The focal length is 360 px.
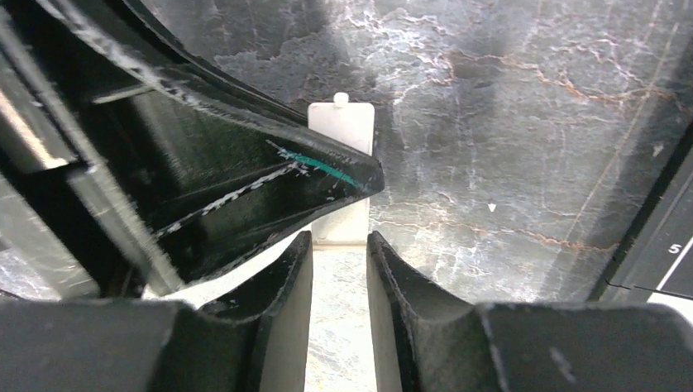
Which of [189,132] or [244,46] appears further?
[244,46]

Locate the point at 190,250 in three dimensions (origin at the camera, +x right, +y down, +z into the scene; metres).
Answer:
(-0.051, 0.018, 0.116)

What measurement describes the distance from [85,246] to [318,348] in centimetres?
16.8

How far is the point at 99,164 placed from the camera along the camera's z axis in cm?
8.6

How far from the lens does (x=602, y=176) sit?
133 mm

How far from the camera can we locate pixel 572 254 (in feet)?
0.496

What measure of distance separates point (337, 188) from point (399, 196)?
1.58 inches

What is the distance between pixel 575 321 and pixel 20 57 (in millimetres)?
102

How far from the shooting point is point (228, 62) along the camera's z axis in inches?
5.88

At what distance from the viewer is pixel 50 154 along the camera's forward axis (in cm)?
8.2

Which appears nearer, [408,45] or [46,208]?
[46,208]

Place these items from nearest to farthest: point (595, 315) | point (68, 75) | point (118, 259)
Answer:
point (595, 315)
point (68, 75)
point (118, 259)

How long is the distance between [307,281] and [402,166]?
0.066m

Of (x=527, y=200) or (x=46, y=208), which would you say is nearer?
(x=46, y=208)

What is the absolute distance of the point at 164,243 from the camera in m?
0.104

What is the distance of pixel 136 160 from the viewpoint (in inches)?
3.92

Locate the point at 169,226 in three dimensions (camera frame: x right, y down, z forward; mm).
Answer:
(-52, 9, 105)

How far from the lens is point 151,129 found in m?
0.099

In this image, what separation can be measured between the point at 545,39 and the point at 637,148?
0.051m

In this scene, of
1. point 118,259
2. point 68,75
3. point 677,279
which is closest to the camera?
point 68,75

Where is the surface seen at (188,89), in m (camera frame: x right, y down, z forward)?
(-0.040, -0.027, 0.091)

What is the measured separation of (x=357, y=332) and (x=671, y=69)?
18.3 cm

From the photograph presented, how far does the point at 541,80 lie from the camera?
12.3cm
